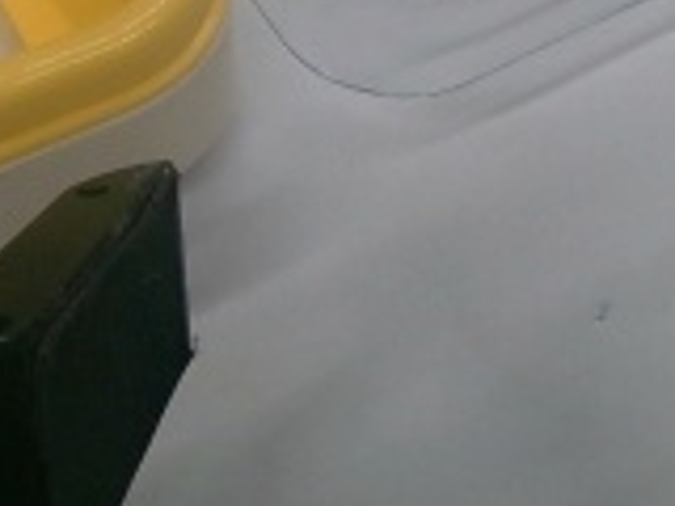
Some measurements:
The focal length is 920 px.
Need depth of the spot at pixel (499, 267) from the camera. (in centimeters) Just the number. Answer: 13.3
What's the z-distance of the spot at pixel (301, 217) from the camera (centimeters)? Just the number. Answer: 13.7
What is the depth value of the spot at pixel (626, 402) (centimeters)? Just the number. Answer: 12.4
Please give distance of the spot at pixel (293, 415) from the spot at pixel (267, 398). (in centimeters) Just the number. Answer: 0.4
